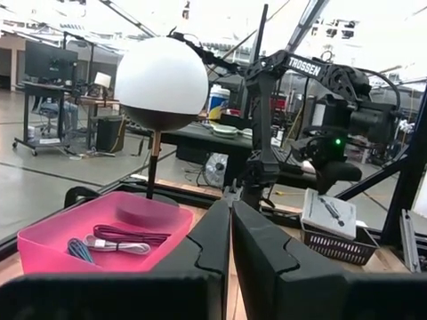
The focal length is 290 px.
<question>How much distance separates the camera from the point at 69,69? Answer in a sentence.</question>
<answer>The camera is 13.4 ft from the point at 69,69.</answer>
<question>How much distance separates the camera from the point at 107,77? Answer in a sentence.</question>
<answer>The camera is 15.4 ft from the point at 107,77.</answer>
<question>How much distance separates the camera from the point at 365,236? Answer in a sentence.</question>
<answer>The camera is 2.4 ft from the point at 365,236.</answer>
